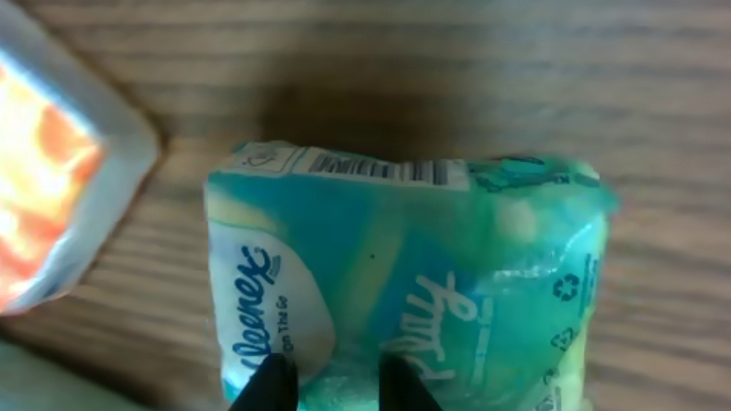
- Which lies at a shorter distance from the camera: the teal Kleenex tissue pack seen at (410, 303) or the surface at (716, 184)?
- the teal Kleenex tissue pack seen at (410, 303)
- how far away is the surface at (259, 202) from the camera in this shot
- 3 inches
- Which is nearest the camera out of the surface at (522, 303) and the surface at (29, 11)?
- the surface at (522, 303)
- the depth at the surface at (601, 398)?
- 5 inches
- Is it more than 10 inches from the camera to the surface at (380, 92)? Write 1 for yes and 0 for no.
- 0
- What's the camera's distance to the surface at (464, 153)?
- 4 inches
